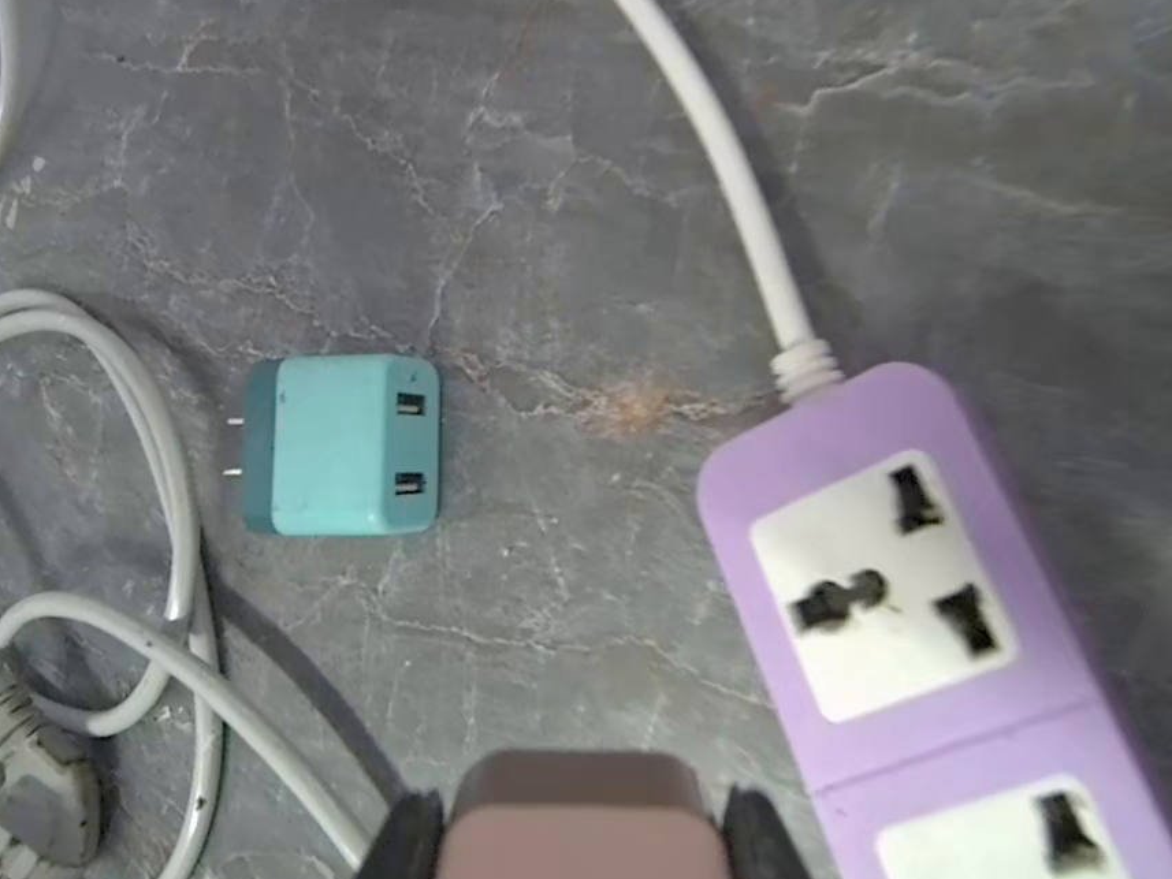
Is the teal USB adapter more or less of a hazard to an arm working on the right side of the view than to one on the left? -> less
In photo terms, if a rope tied to the teal USB adapter is pulled rightwards, does the teal USB adapter move away from the centre or toward the centre? -> toward the centre
